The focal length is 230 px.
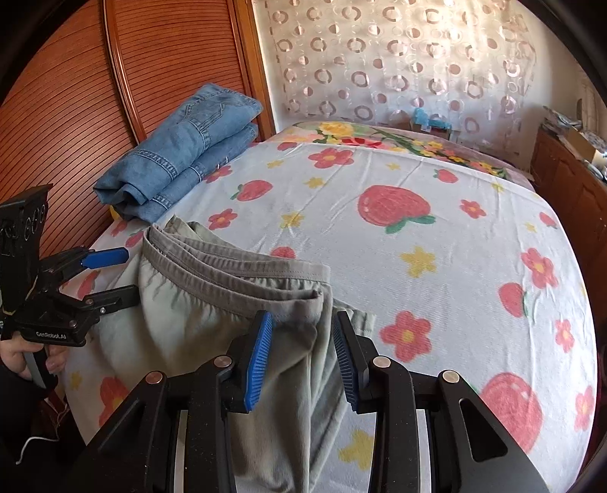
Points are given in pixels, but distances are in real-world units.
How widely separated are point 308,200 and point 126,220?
276 millimetres

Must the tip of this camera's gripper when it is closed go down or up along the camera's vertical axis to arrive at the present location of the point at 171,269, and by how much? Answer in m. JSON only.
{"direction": "up", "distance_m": 0.029}

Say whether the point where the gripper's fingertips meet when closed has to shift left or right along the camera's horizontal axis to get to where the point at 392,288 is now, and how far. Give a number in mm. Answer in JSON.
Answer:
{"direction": "right", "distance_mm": 61}

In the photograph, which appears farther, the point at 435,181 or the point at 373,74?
the point at 373,74

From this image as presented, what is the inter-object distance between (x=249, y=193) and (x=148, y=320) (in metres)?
0.184

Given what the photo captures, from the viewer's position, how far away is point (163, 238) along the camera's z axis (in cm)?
18.3

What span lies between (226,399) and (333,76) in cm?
205.3

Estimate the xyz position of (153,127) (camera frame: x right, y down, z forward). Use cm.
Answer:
(-54.4, -48.4, 64.3)

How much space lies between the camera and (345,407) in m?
0.108

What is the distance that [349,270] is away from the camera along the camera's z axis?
0.567ft

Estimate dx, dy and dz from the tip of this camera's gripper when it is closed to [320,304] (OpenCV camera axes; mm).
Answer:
(9, -11, 6)

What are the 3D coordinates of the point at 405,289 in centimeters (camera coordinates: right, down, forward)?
(7.2, 2.0, 15.5)

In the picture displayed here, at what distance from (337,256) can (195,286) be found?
10.8cm

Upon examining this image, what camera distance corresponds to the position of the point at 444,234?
0.601ft

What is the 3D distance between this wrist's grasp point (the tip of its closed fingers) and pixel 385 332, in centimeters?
5.2

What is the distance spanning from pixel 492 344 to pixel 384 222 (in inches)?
5.41

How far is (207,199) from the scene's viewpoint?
0.916 ft

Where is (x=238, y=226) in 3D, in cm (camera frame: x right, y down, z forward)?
(-6.4, -3.3, 22.9)

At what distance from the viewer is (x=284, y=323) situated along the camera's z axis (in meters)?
0.134

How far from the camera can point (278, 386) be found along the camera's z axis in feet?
0.368

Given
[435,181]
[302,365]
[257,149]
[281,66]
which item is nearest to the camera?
[302,365]

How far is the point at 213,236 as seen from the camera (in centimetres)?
21.2

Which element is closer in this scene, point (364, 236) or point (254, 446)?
point (254, 446)

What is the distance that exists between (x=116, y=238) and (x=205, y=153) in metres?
0.182

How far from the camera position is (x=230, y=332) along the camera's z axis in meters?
0.138

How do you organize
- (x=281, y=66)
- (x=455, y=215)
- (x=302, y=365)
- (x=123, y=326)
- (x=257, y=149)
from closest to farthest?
(x=302, y=365), (x=123, y=326), (x=455, y=215), (x=257, y=149), (x=281, y=66)
